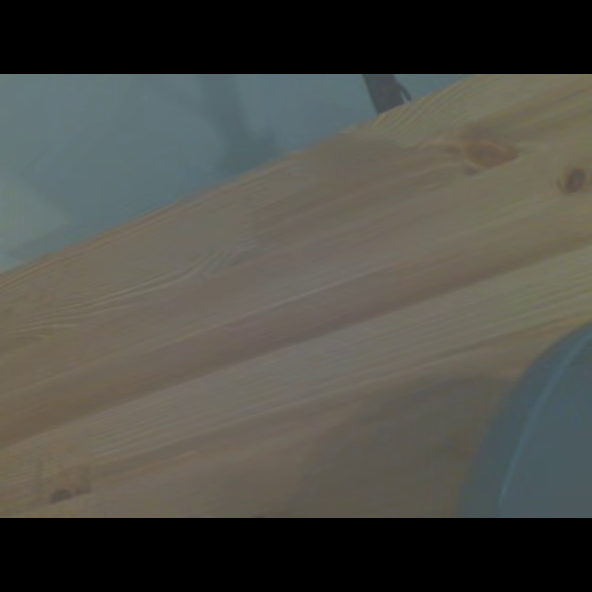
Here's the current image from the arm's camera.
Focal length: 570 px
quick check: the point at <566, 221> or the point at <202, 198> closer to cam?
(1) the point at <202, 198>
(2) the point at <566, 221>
(2) the point at <566, 221>
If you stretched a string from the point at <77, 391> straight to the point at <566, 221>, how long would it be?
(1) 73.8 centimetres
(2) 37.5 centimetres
(2) 37.5 centimetres
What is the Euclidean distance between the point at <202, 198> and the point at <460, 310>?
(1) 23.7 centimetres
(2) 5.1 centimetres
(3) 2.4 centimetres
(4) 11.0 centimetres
(1) 23.7 centimetres
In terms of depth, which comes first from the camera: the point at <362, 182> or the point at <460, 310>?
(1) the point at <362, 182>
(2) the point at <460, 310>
(2) the point at <460, 310>
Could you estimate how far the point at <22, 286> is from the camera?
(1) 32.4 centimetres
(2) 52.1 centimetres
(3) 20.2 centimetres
(2) 52.1 centimetres
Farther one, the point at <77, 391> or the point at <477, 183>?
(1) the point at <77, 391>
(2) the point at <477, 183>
(1) the point at <77, 391>
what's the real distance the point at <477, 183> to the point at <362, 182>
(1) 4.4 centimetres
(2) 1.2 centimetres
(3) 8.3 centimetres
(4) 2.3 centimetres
(3) 8.3 centimetres
